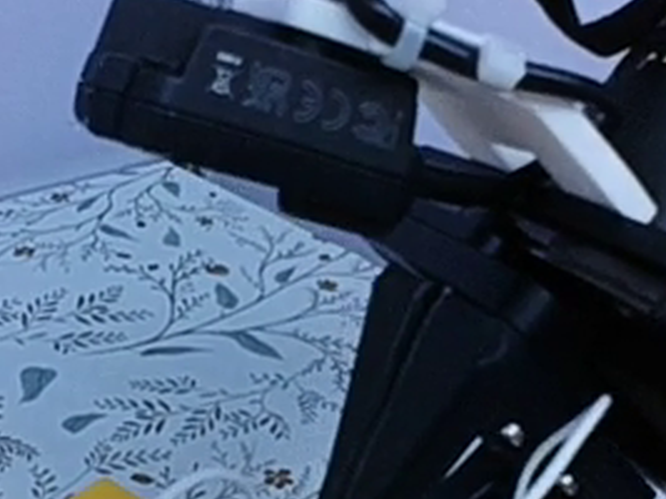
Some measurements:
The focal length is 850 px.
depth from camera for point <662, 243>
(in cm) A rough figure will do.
Somewhere near 13 centimeters.

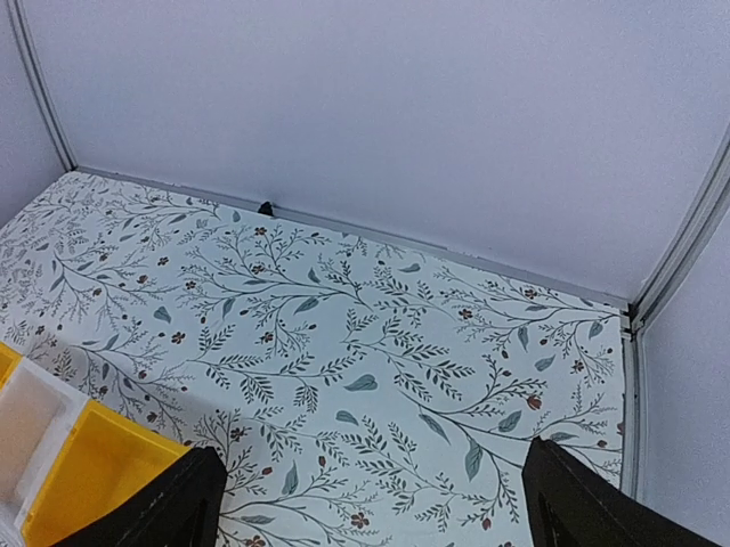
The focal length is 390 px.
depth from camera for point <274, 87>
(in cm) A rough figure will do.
Somewhere near 44 centimeters.

